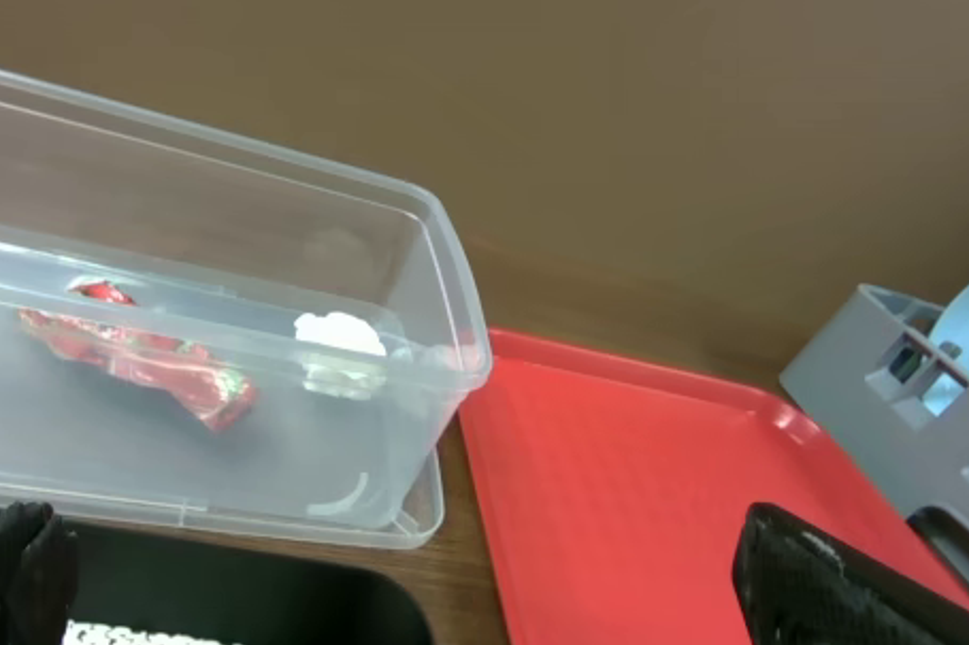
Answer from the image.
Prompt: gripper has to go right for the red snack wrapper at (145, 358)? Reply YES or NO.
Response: NO.

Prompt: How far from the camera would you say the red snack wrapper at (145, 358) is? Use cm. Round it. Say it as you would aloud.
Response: Twenty-three centimetres.

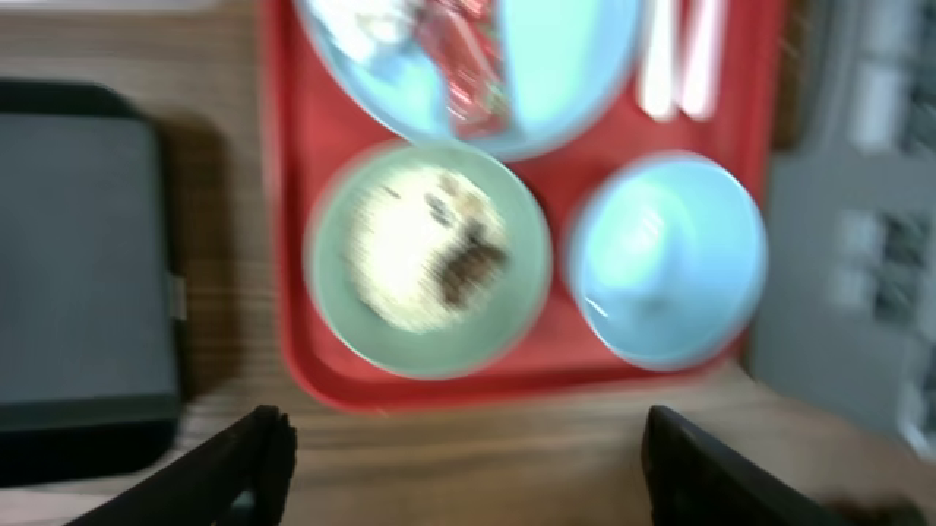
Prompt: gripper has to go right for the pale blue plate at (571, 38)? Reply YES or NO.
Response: YES.

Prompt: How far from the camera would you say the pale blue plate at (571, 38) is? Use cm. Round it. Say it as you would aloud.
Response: Twenty-eight centimetres.

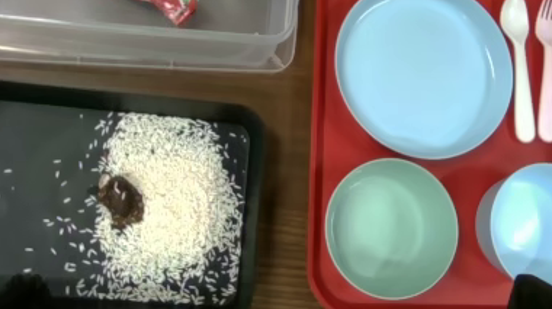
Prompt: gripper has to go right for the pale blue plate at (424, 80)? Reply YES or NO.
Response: YES.

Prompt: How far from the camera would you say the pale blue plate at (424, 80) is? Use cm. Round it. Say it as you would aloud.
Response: Forty-eight centimetres.

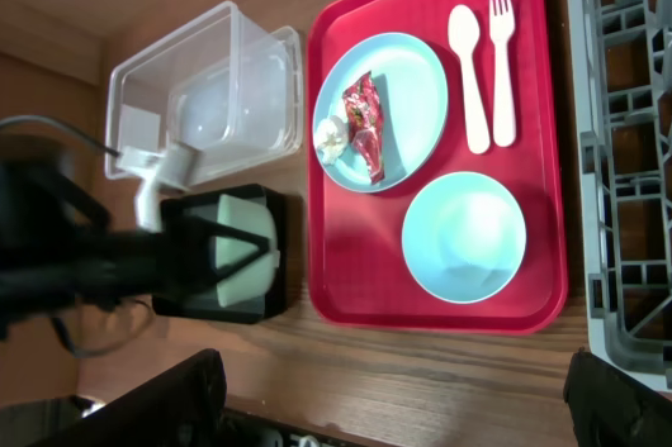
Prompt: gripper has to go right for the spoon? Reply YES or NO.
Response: YES.

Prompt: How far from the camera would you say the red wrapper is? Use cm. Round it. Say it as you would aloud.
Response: Forty-nine centimetres.

